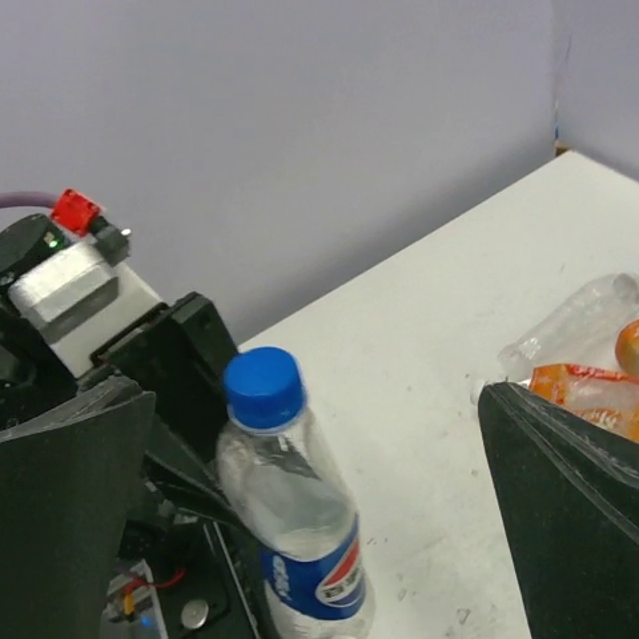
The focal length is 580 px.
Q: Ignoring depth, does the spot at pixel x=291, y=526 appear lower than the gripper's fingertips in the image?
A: Yep.
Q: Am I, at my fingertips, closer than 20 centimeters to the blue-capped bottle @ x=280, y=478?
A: Yep.
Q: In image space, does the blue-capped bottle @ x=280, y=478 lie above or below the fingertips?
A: Below.
